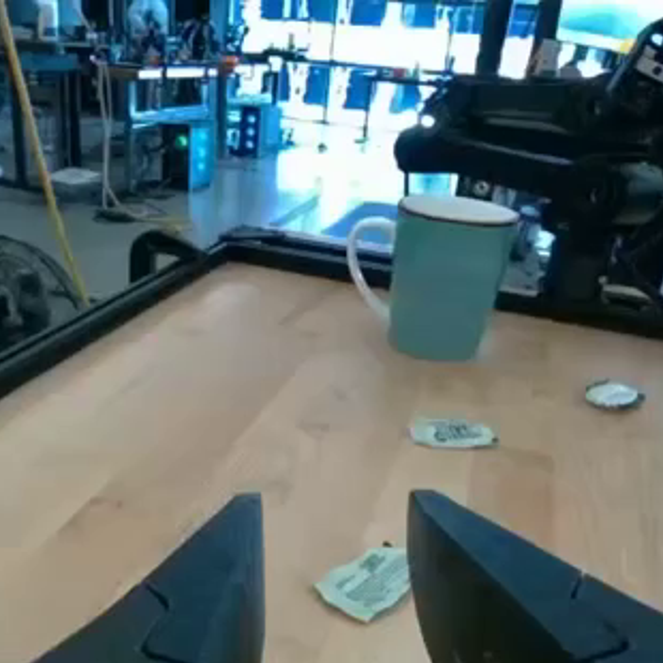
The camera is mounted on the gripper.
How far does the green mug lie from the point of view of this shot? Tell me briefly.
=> Depth: 0.523 m.
